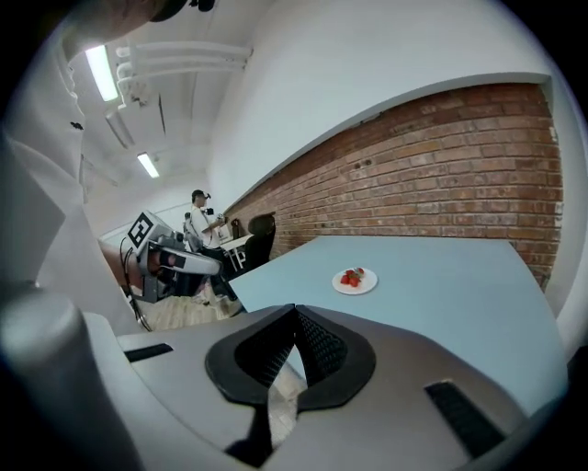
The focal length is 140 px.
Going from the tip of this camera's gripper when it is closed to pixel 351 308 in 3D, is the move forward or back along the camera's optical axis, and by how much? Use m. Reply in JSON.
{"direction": "forward", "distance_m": 0.234}

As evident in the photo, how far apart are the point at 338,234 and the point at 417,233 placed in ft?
1.752

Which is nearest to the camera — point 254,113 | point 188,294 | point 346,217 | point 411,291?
point 188,294

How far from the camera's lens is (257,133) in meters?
1.154

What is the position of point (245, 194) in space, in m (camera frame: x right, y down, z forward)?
(-0.739, -0.613, 1.921)

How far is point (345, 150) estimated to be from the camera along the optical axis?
765 mm

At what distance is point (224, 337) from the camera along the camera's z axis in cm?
6.0

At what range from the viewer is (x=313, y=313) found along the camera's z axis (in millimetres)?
93

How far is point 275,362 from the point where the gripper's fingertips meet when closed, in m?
0.047

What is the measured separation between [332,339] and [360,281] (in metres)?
0.412

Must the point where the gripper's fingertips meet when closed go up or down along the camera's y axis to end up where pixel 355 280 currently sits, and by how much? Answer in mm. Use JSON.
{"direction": "down", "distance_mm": 87}

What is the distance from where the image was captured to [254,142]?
1.232 m

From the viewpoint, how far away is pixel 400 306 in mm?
284

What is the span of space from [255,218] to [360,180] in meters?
0.777

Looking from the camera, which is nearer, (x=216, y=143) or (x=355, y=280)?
(x=355, y=280)

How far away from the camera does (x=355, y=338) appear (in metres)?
0.061

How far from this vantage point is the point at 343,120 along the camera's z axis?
58.9 cm

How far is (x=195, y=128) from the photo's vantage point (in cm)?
186.2

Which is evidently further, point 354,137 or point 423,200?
point 354,137

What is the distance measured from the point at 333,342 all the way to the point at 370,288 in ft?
1.261

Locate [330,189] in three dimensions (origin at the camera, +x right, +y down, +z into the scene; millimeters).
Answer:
(243, -335, 959)

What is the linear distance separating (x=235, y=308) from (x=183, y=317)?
0.971 meters

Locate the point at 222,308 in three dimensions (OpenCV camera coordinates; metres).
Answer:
(-1.047, 1.025, 1.721)

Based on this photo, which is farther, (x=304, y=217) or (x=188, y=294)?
(x=304, y=217)

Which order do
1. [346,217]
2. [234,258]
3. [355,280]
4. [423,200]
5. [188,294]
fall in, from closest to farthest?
[188,294], [355,280], [423,200], [346,217], [234,258]

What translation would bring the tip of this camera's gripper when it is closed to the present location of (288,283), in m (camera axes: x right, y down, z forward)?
(-0.028, 0.144, 0.457)

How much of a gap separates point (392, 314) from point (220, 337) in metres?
0.374
